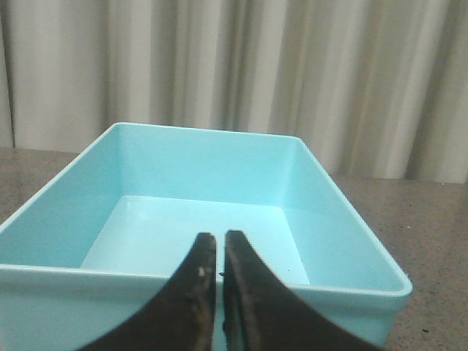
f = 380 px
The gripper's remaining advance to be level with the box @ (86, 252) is 9.2 in.
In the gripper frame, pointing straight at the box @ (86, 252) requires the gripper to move down.
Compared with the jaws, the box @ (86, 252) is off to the left.
